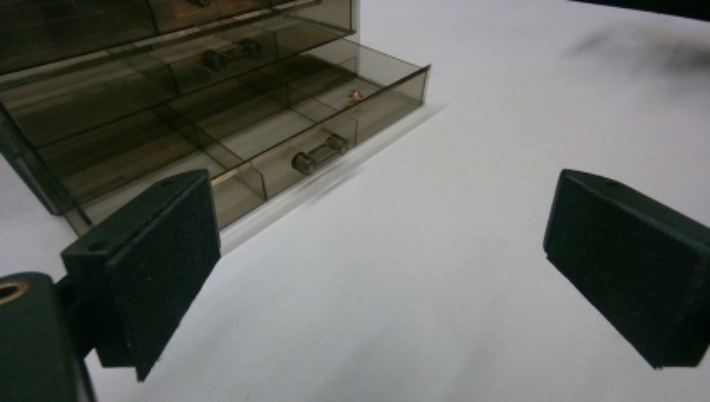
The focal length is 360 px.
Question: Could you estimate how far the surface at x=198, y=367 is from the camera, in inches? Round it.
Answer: 5

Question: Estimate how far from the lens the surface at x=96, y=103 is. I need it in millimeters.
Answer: 176

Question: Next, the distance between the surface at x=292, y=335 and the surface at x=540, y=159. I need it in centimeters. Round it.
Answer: 18

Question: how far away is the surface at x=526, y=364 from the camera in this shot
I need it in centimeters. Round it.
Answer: 13

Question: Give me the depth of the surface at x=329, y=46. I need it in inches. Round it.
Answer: 12

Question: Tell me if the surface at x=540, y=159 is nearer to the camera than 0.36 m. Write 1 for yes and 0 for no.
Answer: 1

